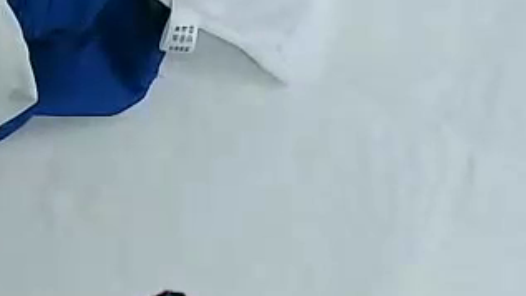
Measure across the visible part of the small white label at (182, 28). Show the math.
Actual span: about 1.6 cm
Opposite edges: (175, 51), (188, 10)
Span in pixels = sqrt((188 - 175)^2 + (51 - 10)^2) = 43 px
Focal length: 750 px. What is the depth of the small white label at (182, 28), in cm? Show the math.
Distance from the camera = focal length * actual span / span in pixels = 750 * 1.6 / 43 = 27.9 cm
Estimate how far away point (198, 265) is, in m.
0.28
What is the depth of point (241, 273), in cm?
27.8
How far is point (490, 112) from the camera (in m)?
0.29
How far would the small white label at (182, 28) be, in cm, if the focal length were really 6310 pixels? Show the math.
Distance from the camera = focal length * actual span / span in pixels = 6310 * 1.6 / 43 = 234.8 cm
